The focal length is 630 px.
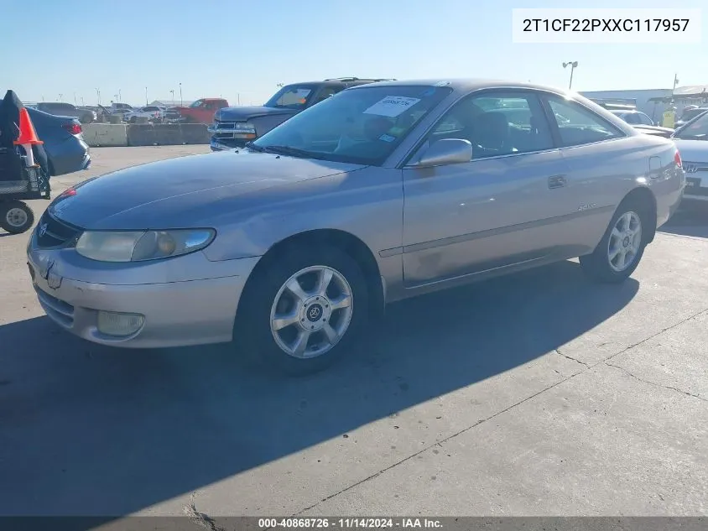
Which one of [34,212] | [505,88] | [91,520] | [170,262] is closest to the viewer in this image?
[91,520]

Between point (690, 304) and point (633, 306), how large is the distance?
49 centimetres

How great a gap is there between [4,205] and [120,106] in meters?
57.3

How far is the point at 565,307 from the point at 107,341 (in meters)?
3.21

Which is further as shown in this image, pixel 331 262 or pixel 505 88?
pixel 505 88

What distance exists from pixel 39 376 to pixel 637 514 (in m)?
2.98

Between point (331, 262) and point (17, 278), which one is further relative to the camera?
point (17, 278)

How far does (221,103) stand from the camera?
1429 inches

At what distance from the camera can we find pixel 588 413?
3.16 meters

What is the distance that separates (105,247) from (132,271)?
0.22 m

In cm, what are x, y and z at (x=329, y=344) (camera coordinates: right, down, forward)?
(-14, 44, 352)

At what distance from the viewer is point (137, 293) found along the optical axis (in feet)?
9.58

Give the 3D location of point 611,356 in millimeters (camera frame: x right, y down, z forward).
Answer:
(1579, 555, 3839)

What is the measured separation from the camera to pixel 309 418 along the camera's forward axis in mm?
3049

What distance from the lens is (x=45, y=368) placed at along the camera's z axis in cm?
348

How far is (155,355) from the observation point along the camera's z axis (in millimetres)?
3690

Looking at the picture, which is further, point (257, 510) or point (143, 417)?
point (143, 417)

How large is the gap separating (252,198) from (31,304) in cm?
230

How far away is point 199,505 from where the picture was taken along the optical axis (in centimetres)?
241

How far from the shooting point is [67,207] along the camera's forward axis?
3.45 metres

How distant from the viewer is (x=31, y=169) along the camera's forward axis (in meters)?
6.84

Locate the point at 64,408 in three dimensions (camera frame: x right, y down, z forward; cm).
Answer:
(-142, 70, 307)

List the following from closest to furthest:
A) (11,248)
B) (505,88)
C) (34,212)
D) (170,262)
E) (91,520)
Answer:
(91,520), (170,262), (505,88), (11,248), (34,212)
